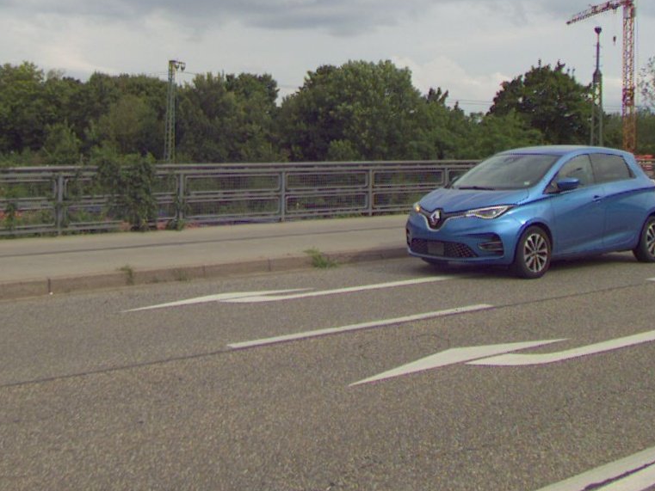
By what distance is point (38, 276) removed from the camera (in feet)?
29.5

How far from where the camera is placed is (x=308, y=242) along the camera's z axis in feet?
40.2

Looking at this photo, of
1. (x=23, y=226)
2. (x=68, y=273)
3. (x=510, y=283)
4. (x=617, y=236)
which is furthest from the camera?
(x=23, y=226)

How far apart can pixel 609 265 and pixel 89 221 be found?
920 cm

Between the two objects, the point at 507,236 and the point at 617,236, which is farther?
the point at 617,236

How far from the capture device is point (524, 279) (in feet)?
33.5

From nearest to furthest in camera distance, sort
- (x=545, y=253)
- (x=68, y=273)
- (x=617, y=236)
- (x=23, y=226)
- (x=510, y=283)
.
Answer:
1. (x=68, y=273)
2. (x=510, y=283)
3. (x=545, y=253)
4. (x=617, y=236)
5. (x=23, y=226)

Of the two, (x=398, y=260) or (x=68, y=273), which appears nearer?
(x=68, y=273)

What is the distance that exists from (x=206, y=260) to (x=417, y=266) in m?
2.75

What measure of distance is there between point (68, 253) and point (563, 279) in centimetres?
597

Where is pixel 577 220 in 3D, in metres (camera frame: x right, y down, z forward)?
(3.02, -0.34, 11.09)

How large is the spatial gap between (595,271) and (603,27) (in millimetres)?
32350

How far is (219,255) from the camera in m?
10.8

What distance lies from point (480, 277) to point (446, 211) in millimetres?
925

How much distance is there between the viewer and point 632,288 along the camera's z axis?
9609 millimetres

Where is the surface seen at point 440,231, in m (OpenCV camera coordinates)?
(1.34, -0.18, 10.85)

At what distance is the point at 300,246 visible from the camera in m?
11.9

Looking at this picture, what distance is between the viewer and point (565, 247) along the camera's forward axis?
11050mm

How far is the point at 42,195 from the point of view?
492 inches

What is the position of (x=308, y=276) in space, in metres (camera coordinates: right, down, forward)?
(-0.25, 0.34, 10.38)

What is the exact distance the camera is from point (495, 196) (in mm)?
10654

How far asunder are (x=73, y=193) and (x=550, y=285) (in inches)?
275

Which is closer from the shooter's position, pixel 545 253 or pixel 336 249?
pixel 545 253
